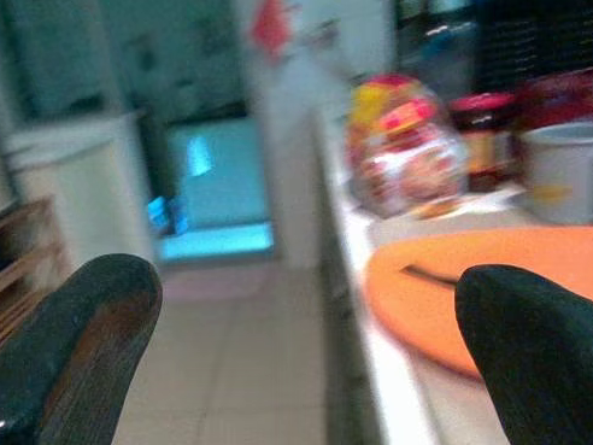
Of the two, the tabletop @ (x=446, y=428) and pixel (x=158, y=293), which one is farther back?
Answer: tabletop @ (x=446, y=428)
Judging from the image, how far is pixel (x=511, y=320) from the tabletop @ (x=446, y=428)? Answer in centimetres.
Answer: 18.3
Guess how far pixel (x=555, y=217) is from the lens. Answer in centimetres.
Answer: 46.7
